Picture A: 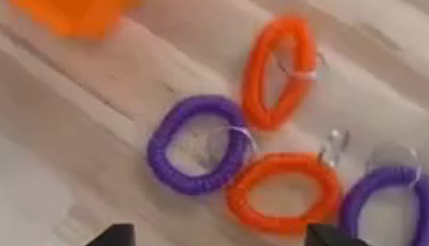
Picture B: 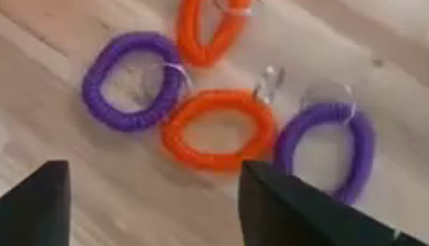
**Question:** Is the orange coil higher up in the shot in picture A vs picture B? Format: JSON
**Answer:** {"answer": "no"}

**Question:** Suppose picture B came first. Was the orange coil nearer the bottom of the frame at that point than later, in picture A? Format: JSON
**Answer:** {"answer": "no"}

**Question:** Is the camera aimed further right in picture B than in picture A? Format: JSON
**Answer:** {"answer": "yes"}

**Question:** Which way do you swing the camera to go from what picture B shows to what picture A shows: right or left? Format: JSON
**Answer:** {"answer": "left"}

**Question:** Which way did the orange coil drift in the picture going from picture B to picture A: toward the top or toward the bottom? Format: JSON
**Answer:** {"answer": "toward the bottom"}

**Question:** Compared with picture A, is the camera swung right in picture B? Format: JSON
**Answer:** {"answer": "yes"}

